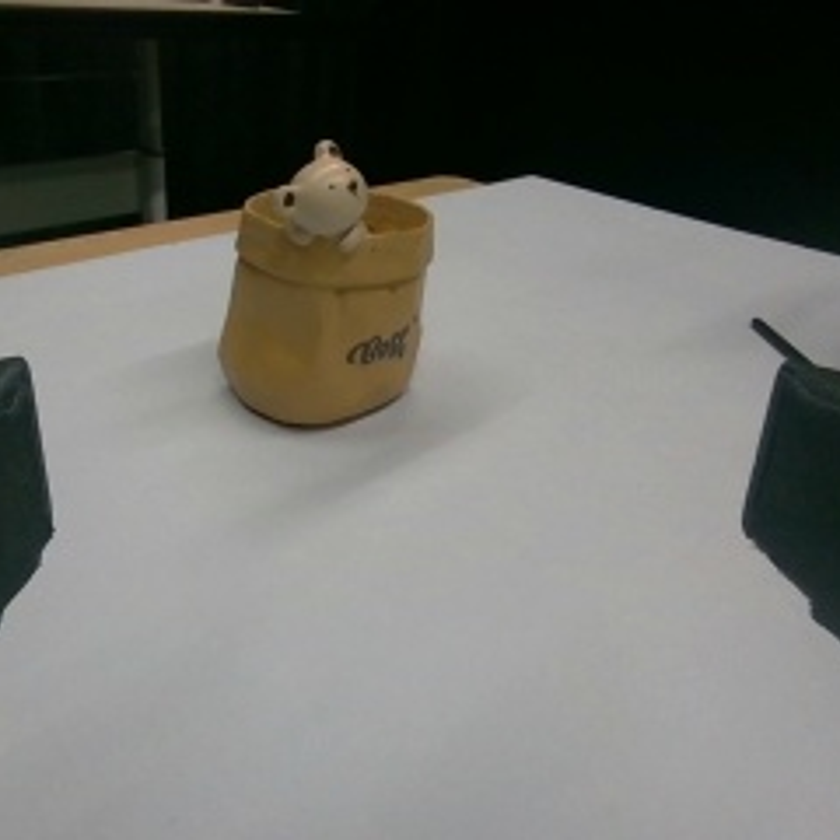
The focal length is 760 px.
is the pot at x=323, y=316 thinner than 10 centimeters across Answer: yes
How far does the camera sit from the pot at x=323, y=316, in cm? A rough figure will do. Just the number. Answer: 28
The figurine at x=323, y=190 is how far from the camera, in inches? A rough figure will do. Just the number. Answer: 10
